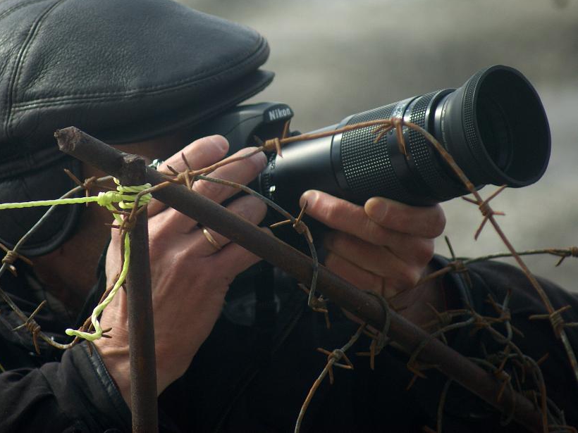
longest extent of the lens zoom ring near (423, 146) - 6.9 cm
